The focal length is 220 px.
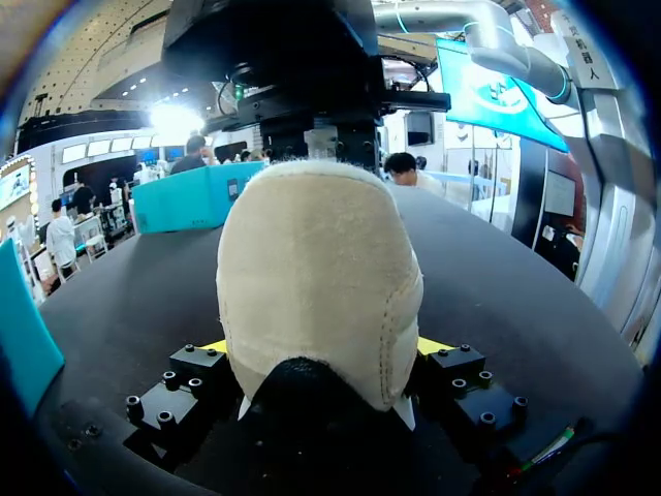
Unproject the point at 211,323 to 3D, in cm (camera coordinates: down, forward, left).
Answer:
(6.3, 16.8, 10.5)

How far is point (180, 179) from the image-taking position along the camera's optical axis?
39.0 cm

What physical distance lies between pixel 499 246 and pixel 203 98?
7340 mm

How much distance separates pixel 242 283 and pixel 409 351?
57 mm

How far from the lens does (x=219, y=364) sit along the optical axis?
6.9 cm

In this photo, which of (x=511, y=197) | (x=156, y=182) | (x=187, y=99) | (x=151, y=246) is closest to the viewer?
(x=151, y=246)

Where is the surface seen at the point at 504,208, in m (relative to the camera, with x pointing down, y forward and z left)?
(-0.398, 1.439, -1.554)

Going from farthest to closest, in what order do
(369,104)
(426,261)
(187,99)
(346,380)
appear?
(187,99), (426,261), (369,104), (346,380)

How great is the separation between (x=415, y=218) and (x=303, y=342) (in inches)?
18.06

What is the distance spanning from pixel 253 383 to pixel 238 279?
0.04m

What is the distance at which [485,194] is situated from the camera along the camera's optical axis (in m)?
2.12

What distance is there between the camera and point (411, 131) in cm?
461.7

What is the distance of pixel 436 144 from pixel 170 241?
5.56m

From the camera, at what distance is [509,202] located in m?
1.42

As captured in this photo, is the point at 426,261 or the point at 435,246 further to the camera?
the point at 435,246

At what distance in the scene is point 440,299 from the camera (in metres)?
0.19

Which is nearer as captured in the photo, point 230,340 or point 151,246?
point 230,340

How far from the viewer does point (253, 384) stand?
62 millimetres

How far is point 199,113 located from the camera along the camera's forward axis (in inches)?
181.41

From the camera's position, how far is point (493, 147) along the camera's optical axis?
2.38m

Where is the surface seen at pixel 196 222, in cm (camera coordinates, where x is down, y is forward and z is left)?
(-7.0, 43.5, 30.4)

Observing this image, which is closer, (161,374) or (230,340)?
(230,340)

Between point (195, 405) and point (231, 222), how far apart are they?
0.196ft
